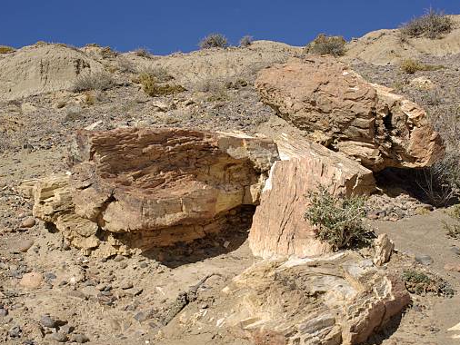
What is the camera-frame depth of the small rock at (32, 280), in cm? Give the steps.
Opposite edges: (20, 280), (43, 280)
Physical size across the view ≈ 24.3 cm
Size in pixels = 43 - 20 = 23 px
Focal length ≈ 540 px
Distance = focal length * physical size / size in pixels = 540 * 24.3 / 23 = 570.5 cm
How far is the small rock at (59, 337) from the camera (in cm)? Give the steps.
Opposite edges: (50, 335), (68, 339)
Physical size across the view ≈ 15.9 cm
Size in pixels = sqrt((68 - 50)^2 + (339 - 335)^2) = 18 px
Distance = focal length * physical size / size in pixels = 540 * 15.9 / 18 = 477.0 cm
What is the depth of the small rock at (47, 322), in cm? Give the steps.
Opposite edges: (39, 320), (56, 320)
Physical size across the view ≈ 15.0 cm
Size in pixels = 56 - 39 = 17 px
Distance = focal length * physical size / size in pixels = 540 * 15.0 / 17 = 476.5 cm
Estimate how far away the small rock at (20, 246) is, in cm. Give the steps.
Opposite edges: (9, 247), (33, 243)
Physical size across the view ≈ 29.0 cm
Size in pixels = sqrt((33 - 9)^2 + (247 - 243)^2) = 24 px
Distance = focal length * physical size / size in pixels = 540 * 29.0 / 24 = 652.5 cm
